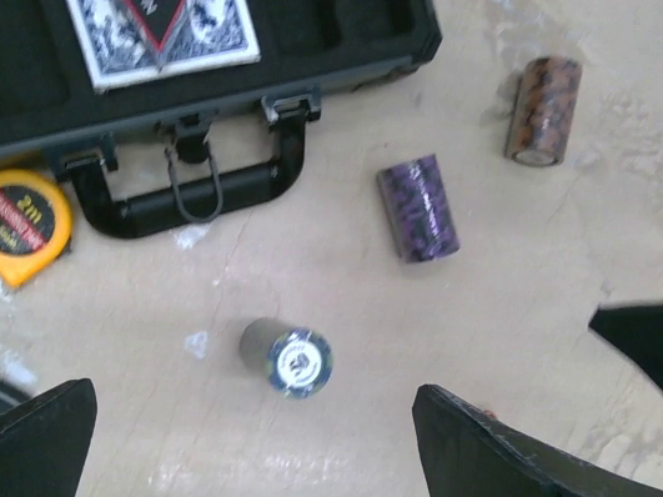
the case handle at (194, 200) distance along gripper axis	18 cm
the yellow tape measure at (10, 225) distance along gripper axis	15 cm
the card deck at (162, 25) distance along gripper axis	20 cm
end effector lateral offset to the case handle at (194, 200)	left: 4 cm
